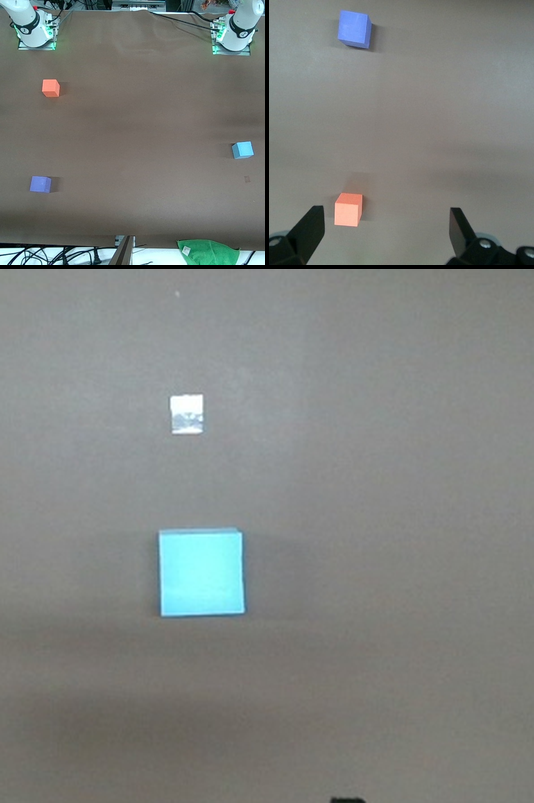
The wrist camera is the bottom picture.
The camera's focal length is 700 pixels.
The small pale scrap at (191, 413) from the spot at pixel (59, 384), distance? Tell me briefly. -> Straight line: 108 mm.
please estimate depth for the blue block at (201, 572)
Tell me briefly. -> I'd say 516 mm.
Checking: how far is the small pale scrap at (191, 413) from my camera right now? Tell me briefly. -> 561 mm from the camera.
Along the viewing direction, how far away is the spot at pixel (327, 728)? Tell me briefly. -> The depth is 595 mm.
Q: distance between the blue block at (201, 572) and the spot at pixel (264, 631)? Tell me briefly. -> I get 96 mm.
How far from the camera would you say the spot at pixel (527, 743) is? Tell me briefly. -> Approximately 624 mm.
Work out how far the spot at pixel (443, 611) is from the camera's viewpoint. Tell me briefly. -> Estimated at 605 mm.
